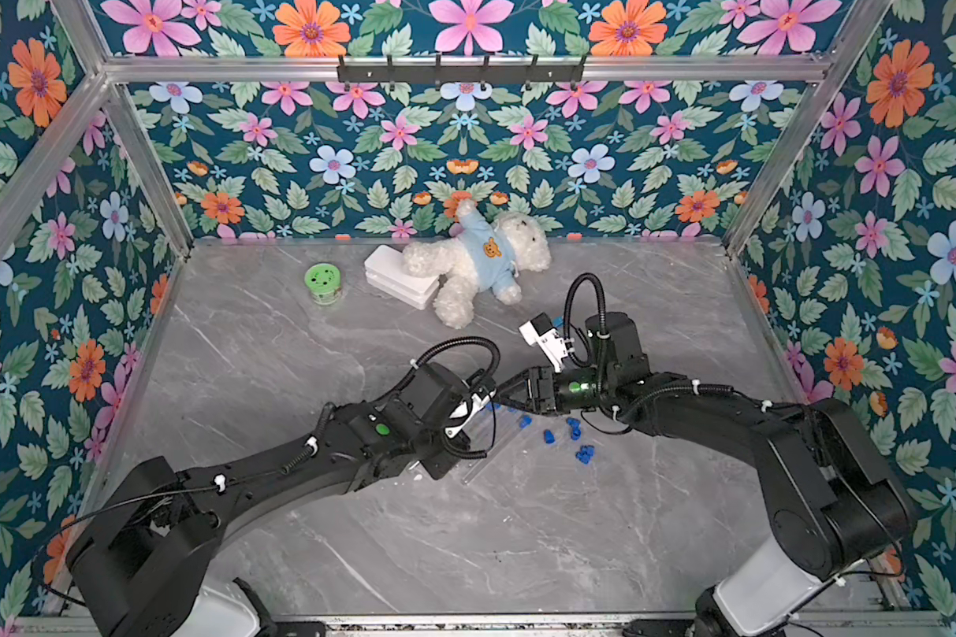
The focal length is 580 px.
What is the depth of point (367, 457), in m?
0.576
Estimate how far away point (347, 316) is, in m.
1.107
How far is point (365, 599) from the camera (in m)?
0.804
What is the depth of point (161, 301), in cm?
119.4
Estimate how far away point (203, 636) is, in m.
0.625
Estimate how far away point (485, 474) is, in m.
0.908
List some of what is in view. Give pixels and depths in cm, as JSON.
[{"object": "white teddy bear blue hoodie", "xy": [481, 255], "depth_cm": 109.3}, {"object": "green lidded small jar", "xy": [323, 279], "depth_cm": 110.5}, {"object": "white box", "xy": [387, 271], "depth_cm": 111.7}]
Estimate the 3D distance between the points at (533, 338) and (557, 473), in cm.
23.5
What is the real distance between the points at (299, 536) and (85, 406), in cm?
42.2
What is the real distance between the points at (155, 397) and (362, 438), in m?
0.574
